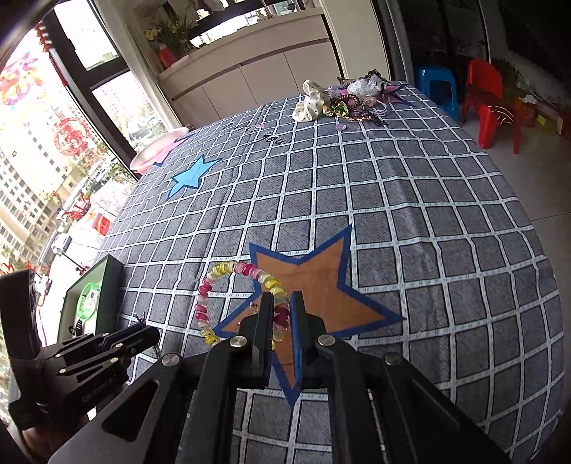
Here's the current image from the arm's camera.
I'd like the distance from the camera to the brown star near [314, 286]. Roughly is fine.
18 centimetres.

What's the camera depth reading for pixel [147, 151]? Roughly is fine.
110 centimetres.

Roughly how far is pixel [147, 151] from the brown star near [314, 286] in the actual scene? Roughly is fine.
140 centimetres.

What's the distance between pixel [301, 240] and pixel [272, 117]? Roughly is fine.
36 centimetres.

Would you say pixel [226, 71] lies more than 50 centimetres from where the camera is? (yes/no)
Yes.

